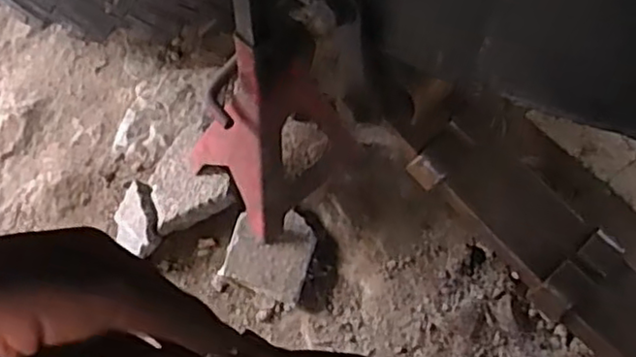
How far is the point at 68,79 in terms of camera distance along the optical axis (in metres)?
1.02

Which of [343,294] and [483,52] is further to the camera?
[343,294]

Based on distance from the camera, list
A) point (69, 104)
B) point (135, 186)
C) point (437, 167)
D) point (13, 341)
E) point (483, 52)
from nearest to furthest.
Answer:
point (13, 341), point (483, 52), point (437, 167), point (135, 186), point (69, 104)

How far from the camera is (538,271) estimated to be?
0.51 metres

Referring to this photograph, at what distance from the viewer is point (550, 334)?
2.421ft

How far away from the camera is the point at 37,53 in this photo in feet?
3.44

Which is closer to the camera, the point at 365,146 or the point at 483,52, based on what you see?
the point at 483,52

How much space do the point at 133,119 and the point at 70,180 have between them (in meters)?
0.12

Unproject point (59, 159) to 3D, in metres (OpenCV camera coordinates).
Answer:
(-0.364, -0.027, 0.940)

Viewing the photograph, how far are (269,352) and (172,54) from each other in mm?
840

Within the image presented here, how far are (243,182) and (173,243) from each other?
0.14 metres

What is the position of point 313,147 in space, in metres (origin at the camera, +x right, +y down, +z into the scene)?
(-0.006, -0.041, 0.885)

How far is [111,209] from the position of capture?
889mm

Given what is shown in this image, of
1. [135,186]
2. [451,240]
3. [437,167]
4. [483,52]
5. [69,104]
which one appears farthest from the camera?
[69,104]

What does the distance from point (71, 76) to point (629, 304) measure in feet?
2.78

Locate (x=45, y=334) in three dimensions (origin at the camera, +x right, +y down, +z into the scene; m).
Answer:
(-0.072, 0.041, 0.176)

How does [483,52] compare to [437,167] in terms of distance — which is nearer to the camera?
[483,52]

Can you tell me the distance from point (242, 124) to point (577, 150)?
0.43 metres

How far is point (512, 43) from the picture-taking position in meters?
0.37

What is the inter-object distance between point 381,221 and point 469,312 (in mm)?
147

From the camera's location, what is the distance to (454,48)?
0.40 meters

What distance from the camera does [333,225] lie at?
0.82 metres

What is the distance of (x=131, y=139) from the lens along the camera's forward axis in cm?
94.0
